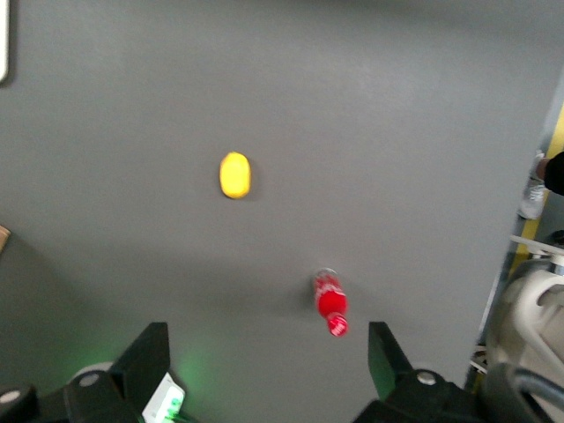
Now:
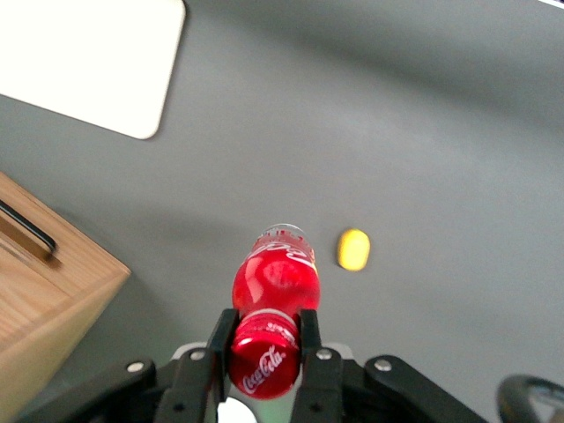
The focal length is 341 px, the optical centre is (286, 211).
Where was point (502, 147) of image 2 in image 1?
[375, 43]
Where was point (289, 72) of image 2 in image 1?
out of view
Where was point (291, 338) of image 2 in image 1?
moved
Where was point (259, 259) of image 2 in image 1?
moved
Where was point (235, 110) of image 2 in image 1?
[88, 42]
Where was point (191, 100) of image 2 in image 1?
[39, 37]
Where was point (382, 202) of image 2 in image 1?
[260, 120]
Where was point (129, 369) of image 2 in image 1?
on the gripper
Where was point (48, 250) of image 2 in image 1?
out of view
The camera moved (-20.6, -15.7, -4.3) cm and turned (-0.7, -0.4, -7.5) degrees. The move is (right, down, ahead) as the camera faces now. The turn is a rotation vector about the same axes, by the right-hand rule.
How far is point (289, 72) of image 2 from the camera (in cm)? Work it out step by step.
In image 1: out of view, so can't triangulate
Depth: about 61.3 cm
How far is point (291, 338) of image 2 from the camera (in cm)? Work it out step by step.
In image 1: it moved, so can't triangulate
Depth: about 12.6 cm
